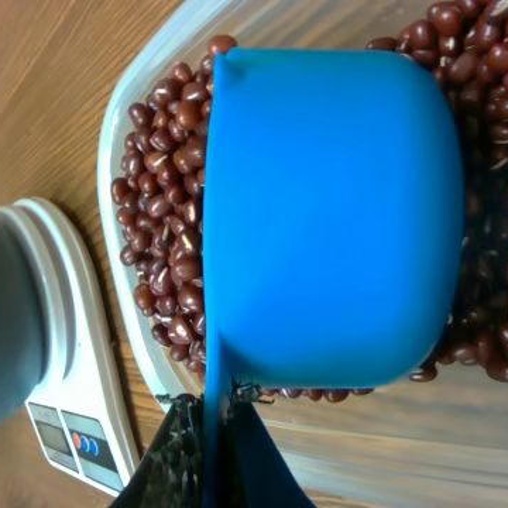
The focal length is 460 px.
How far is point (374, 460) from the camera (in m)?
0.177
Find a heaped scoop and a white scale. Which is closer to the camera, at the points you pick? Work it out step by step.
Heaped scoop: at (333, 199), depth ≈ 8.1 cm
White scale: at (76, 407), depth ≈ 32.1 cm
Depths: 8.1 < 32.1
Closer: heaped scoop
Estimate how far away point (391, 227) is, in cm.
8.0
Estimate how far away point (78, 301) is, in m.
0.294
